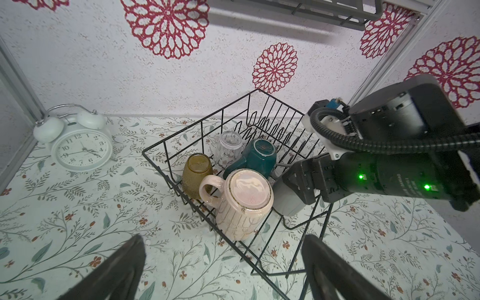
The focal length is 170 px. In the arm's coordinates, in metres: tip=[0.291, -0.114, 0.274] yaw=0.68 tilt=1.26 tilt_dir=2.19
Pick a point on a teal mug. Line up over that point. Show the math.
Teal mug: pixel (259, 155)
Going straight down, the gripper lands at: (200, 299)
Offset right in the image ≈ 0.086 m
Offset up in the image ≈ 0.198 m
Image right, in the arm's axes = (cos(yaw), sin(yaw)) = (cos(0.68), sin(0.68)) = (0.778, 0.629)
Image up, in the arm's axes = (-sin(yaw), cos(yaw)) = (-0.629, 0.778)
Move = offset right × image right + offset up × image up = 0.086 × (0.778, 0.629) + 0.198 × (-0.629, 0.778) = (-0.058, 0.208) m
New position = tip + move = (0.291, -0.114) + (-0.058, 0.208) = (0.233, 0.094) m
Distance to move = √((-0.058)² + 0.208²) = 0.216 m
Already lined up (within 0.02 m)? 0.216 ≥ 0.02, so no
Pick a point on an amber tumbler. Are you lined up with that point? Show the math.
Amber tumbler: pixel (195, 174)
Going straight down, the gripper lands at: (200, 299)
Offset right in the image ≈ -0.034 m
Offset up in the image ≈ 0.168 m
Image right, in the arm's axes = (cos(yaw), sin(yaw)) = (cos(0.68), sin(0.68)) = (0.778, 0.629)
Image up, in the arm's axes = (-sin(yaw), cos(yaw)) = (-0.629, 0.778)
Move = offset right × image right + offset up × image up = -0.034 × (0.778, 0.629) + 0.168 × (-0.629, 0.778) = (-0.132, 0.109) m
New position = tip + move = (0.291, -0.114) + (-0.132, 0.109) = (0.159, -0.005) m
Distance to move = √((-0.132)² + 0.109²) = 0.171 m
Lined up (within 0.02 m)? 0.171 ≥ 0.02, so no
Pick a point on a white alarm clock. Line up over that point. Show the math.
White alarm clock: pixel (80, 148)
Going straight down, the gripper lands at: (200, 299)
Offset right in the image ≈ -0.271 m
Offset up in the image ≈ 0.212 m
Image right, in the arm's axes = (cos(yaw), sin(yaw)) = (cos(0.68), sin(0.68)) = (0.778, 0.629)
Image up, in the arm's axes = (-sin(yaw), cos(yaw)) = (-0.629, 0.778)
Move = offset right × image right + offset up × image up = -0.271 × (0.778, 0.629) + 0.212 × (-0.629, 0.778) = (-0.344, -0.006) m
New position = tip + move = (0.291, -0.114) + (-0.344, -0.006) = (-0.053, -0.120) m
Distance to move = √((-0.344)² + (-0.006)²) = 0.344 m
Already lined up (within 0.02 m)? 0.344 ≥ 0.02, so no
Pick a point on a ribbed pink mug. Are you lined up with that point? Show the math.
Ribbed pink mug: pixel (244, 205)
Going straight down, the gripper lands at: (200, 299)
Offset right in the image ≈ 0.046 m
Offset up in the image ≈ 0.092 m
Image right, in the arm's axes = (cos(yaw), sin(yaw)) = (cos(0.68), sin(0.68)) = (0.778, 0.629)
Image up, in the arm's axes = (-sin(yaw), cos(yaw)) = (-0.629, 0.778)
Move = offset right × image right + offset up × image up = 0.046 × (0.778, 0.629) + 0.092 × (-0.629, 0.778) = (-0.022, 0.101) m
New position = tip + move = (0.291, -0.114) + (-0.022, 0.101) = (0.269, -0.013) m
Distance to move = √((-0.022)² + 0.101²) = 0.103 m
Lined up (within 0.02 m)? 0.103 ≥ 0.02, so no
